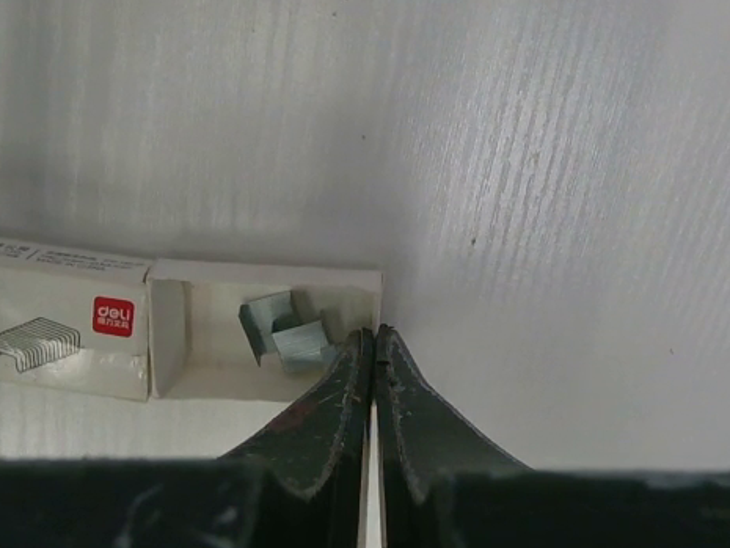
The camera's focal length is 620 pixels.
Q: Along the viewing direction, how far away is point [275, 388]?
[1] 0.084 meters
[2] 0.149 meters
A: 2
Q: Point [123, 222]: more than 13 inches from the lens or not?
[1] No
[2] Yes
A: 1
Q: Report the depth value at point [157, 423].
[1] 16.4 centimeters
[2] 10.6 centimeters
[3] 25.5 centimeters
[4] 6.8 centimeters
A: 1
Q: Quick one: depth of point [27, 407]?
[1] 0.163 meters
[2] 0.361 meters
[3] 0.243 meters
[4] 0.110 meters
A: 1
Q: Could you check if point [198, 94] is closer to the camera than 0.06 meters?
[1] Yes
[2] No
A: 2
